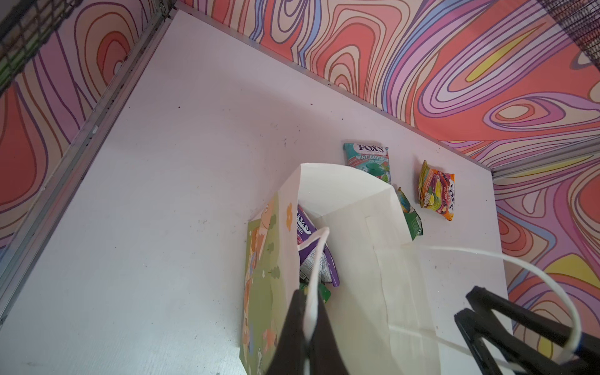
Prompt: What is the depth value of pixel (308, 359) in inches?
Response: 2.5 inches.

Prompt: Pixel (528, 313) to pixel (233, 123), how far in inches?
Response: 19.1 inches.

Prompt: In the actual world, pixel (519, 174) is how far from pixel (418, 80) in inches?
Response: 22.7 inches.

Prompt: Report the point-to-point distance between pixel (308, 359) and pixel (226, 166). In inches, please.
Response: 16.0 inches.

